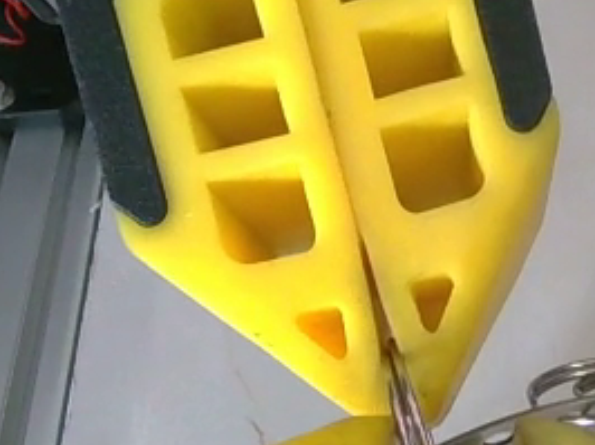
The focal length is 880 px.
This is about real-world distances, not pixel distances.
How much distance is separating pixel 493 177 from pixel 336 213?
0.018 m

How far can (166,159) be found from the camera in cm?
10.1

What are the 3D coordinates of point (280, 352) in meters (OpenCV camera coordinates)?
(-0.001, 0.014, 0.101)

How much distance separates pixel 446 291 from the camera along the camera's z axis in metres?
0.100

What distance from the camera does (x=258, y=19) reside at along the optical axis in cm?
10.7

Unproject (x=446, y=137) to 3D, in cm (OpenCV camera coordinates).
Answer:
(1.7, -1.0, 10.0)

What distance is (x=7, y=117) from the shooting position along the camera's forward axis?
391mm

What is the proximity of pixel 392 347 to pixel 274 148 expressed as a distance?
26 mm

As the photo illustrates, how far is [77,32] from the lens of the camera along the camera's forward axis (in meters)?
0.102

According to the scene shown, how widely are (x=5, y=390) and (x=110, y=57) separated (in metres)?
0.250

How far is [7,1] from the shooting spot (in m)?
0.417

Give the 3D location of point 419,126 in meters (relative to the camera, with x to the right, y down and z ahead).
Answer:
(0.014, -0.011, 0.098)

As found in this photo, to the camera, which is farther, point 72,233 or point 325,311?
point 72,233

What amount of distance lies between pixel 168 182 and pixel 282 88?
0.054 ft

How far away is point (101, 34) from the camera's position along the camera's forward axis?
0.334 feet

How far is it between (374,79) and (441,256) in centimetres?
2.2

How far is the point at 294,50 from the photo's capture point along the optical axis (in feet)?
0.320

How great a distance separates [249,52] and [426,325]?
0.036 metres

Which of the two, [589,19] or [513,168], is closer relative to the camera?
[513,168]

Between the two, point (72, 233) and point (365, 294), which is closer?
point (365, 294)

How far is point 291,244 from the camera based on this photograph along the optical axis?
11.2 centimetres
